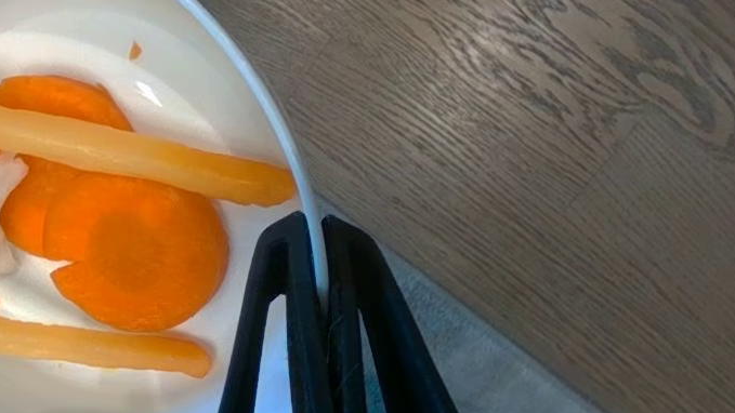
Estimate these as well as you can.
distance from camera to pixel (x=701, y=156)?
A: 76.5 centimeters B: 122.8 centimeters

A

What is the true 3D distance from pixel (x=322, y=72) to pixel (x=298, y=47)?
A: 7.0 centimeters B: 3.8 centimeters

B

Pixel (x=298, y=47) — depth?
A: 42.0 centimeters B: 75.7 centimeters

B

Where along the depth axis is pixel (x=511, y=250), counting from the camera?
A: 77.1 centimeters B: 188.2 centimeters C: 120.4 centimeters

A

Using depth, how far is pixel (x=522, y=77) from pixel (x=664, y=18)?
A: 14.4 centimeters B: 115.4 centimeters C: 57.6 centimeters D: 28.8 centimeters

A

What's the camera depth reading for pixel (x=653, y=84)?
A: 168.3 centimeters B: 76.0 centimeters C: 113.1 centimeters D: 51.1 centimeters

B

how far away is pixel (x=322, y=72) from the camera in this shot
A: 75.9 centimeters B: 218.1 centimeters C: 369.6 centimeters D: 128.7 centimeters

A

How far away does pixel (x=522, y=77) sit from the point where this was shot?
A: 75.9 centimeters B: 36.7 centimeters

A

